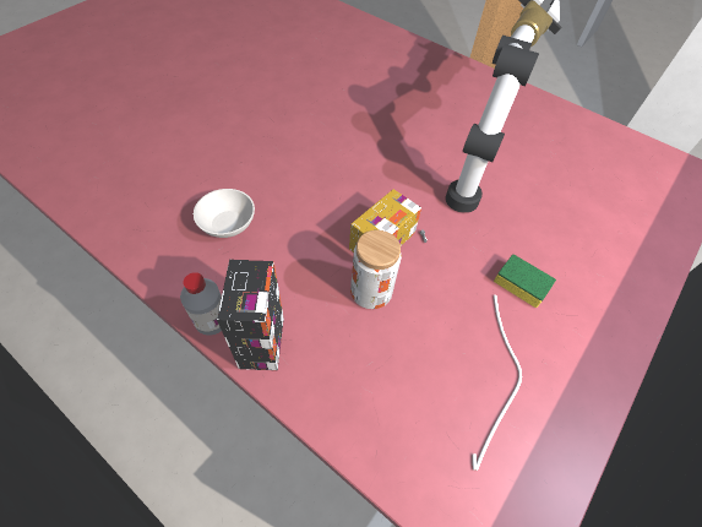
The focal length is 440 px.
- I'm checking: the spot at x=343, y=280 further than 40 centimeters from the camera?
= Yes.
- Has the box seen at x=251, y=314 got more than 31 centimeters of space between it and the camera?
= Yes.
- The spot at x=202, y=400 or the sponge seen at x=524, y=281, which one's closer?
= sponge seen at x=524, y=281
